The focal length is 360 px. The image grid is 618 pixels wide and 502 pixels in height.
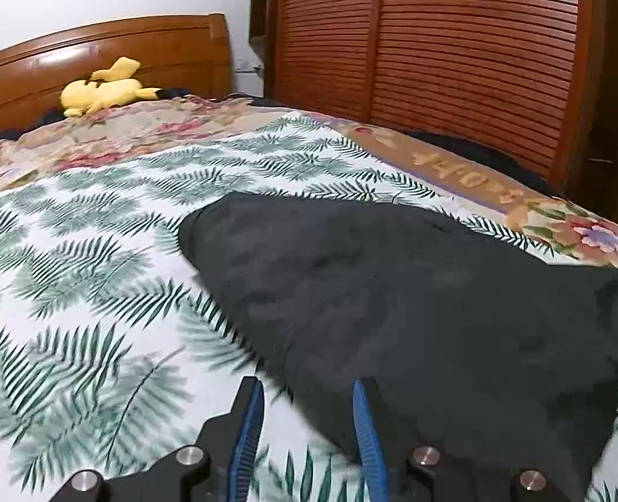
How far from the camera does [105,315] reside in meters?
0.30

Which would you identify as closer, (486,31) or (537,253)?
(537,253)

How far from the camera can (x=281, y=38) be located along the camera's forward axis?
4.882ft

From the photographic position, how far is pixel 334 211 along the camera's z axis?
1.016 feet

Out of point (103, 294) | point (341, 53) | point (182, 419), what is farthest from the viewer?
point (341, 53)

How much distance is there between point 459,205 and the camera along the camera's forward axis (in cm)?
56.0

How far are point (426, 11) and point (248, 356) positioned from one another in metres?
1.04

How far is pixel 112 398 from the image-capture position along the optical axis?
218mm

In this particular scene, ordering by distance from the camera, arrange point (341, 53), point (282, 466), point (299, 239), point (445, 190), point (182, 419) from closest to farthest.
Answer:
point (282, 466), point (182, 419), point (299, 239), point (445, 190), point (341, 53)

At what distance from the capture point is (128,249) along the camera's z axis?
415 mm

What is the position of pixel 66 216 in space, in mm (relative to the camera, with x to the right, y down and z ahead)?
(-407, -70, 502)

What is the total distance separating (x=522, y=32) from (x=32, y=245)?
1076 millimetres

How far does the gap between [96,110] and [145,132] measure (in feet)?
1.43

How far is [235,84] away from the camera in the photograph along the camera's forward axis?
1.92 metres

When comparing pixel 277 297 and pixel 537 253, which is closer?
pixel 277 297

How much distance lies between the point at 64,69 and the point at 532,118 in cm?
185.8

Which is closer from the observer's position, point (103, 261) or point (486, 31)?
point (103, 261)

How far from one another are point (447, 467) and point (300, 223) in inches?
9.60

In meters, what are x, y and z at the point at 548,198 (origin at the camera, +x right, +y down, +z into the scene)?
(0.455, -0.115, 0.567)

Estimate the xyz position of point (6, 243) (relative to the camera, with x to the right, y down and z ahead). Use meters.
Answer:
(-0.479, -0.031, 0.416)

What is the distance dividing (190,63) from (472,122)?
57.21 inches

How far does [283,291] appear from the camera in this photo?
0.24 metres

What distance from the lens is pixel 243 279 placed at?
0.26 metres
